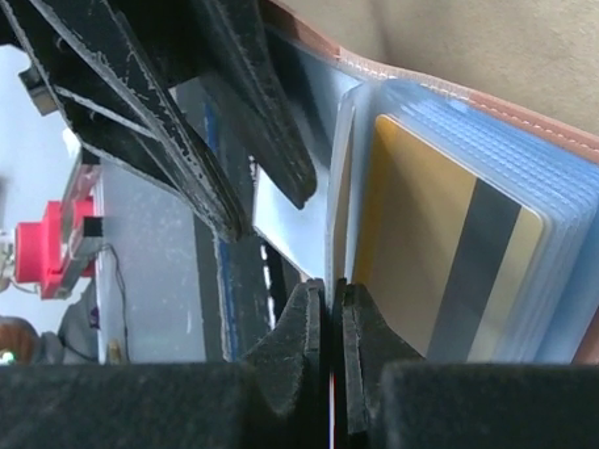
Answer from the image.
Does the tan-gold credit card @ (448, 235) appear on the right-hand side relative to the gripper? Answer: yes
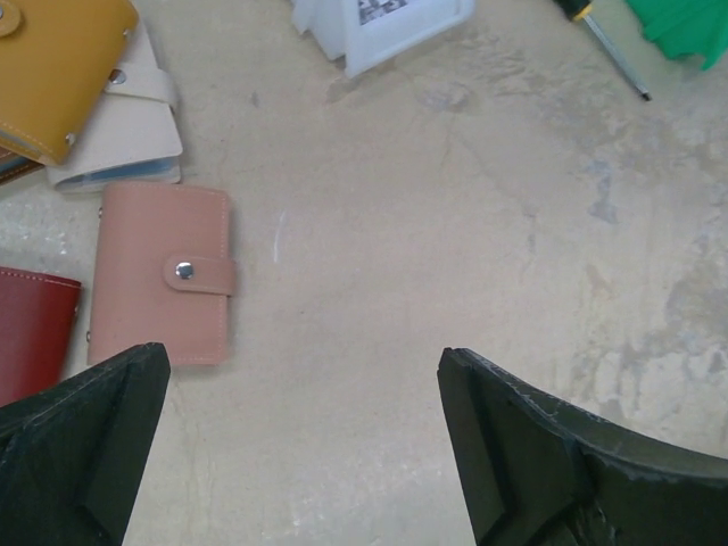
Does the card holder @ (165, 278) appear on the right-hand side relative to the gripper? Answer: no
